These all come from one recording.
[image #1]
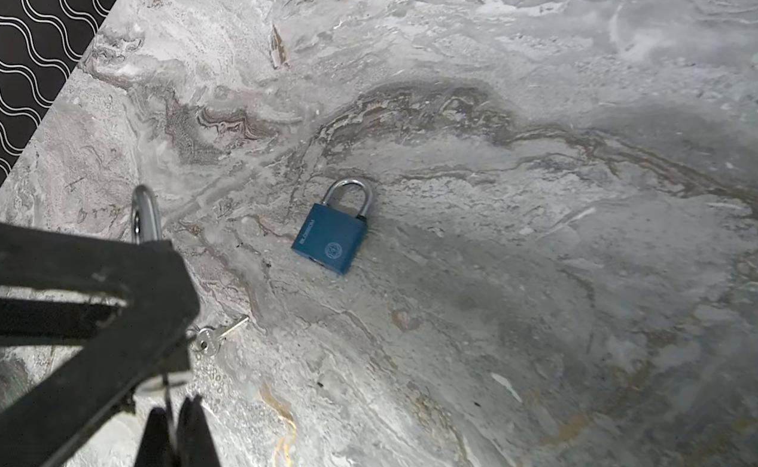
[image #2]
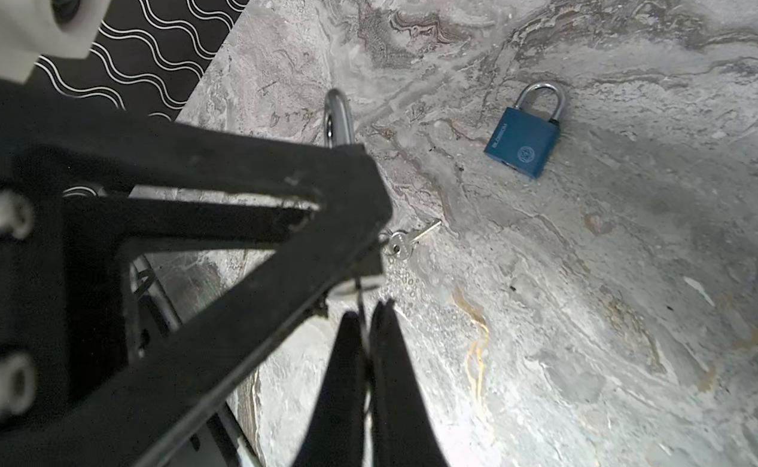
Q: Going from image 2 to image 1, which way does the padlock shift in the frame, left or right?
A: Left
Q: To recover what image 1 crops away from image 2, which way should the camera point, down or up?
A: Down
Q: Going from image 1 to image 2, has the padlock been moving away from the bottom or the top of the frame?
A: The bottom
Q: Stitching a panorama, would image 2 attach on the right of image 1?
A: No
